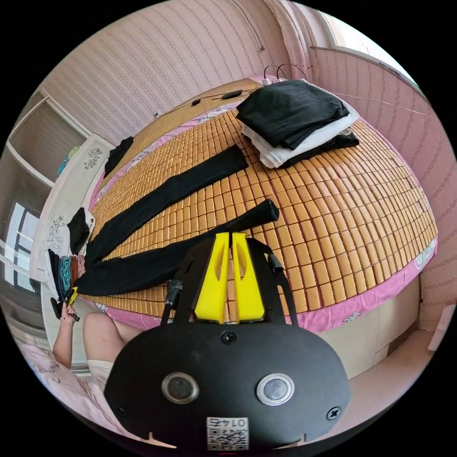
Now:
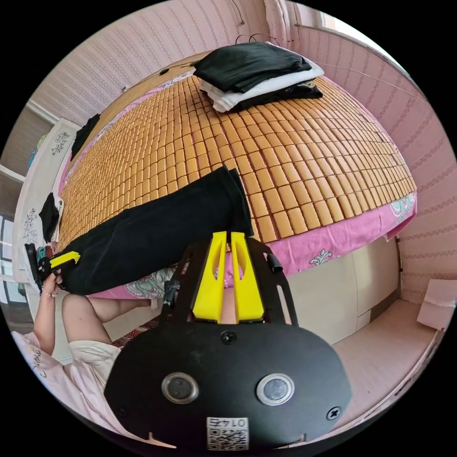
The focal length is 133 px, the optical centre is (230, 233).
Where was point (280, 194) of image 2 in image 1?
[327, 266]
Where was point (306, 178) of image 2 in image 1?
[349, 249]
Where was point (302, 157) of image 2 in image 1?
[347, 226]
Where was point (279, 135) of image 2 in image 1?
[326, 200]
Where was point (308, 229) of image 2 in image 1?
[347, 298]
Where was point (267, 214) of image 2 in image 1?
[315, 285]
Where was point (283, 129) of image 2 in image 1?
[329, 192]
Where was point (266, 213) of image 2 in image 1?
[314, 284]
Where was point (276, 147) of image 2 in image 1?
[325, 216]
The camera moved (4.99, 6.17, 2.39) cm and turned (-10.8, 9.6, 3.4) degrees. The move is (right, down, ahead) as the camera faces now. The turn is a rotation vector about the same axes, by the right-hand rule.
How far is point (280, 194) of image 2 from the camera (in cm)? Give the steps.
Match in image 1: (327, 266)
Lens distortion: too large to triangulate
Depth ≈ 17.0 cm
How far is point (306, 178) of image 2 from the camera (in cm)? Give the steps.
Match in image 1: (349, 249)
Lens distortion: too large to triangulate
Depth ≈ 16.6 cm
